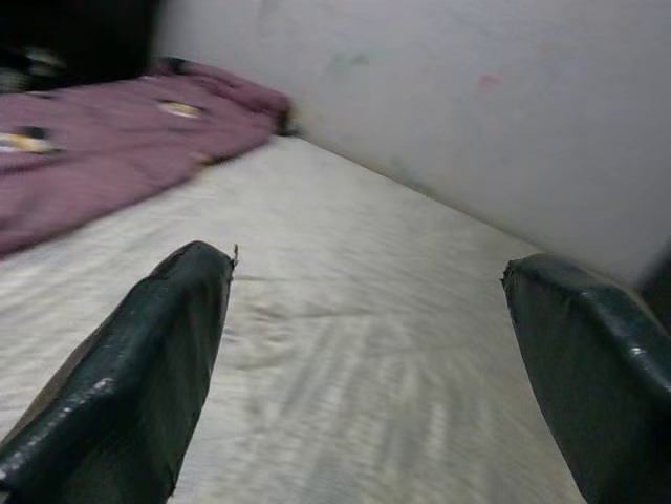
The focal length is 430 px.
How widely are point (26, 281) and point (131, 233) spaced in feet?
0.623

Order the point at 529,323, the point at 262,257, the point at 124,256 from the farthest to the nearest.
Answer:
the point at 262,257, the point at 124,256, the point at 529,323

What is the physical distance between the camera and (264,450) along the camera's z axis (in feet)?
1.623

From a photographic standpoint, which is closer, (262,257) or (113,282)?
(113,282)

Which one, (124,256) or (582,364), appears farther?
(124,256)

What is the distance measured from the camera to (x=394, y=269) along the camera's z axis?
0.942 m

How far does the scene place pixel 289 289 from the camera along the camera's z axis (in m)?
0.761

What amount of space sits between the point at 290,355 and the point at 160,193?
0.474m

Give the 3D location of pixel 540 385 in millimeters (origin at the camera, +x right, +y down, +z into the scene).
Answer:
(42, 28, 88)

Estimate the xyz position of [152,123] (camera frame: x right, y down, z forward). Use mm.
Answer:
(-468, -320, 1083)

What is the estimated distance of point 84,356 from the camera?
0.196 feet

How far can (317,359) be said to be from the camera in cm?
64.2

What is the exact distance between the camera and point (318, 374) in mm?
618

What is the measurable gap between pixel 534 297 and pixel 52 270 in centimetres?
69.1

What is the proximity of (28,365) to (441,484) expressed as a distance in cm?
51.1

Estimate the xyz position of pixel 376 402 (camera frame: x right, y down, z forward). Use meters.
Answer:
(0.058, 0.219, 0.612)

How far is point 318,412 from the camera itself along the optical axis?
22.21 inches

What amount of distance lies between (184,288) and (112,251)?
27.61 inches

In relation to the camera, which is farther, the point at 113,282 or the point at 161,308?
the point at 113,282

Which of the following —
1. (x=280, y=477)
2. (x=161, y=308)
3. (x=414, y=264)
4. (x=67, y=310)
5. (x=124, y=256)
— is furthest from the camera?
(x=414, y=264)

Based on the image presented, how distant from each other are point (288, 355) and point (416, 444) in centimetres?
21.4

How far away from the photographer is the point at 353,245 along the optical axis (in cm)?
96.9

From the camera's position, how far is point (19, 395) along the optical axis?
0.455 meters
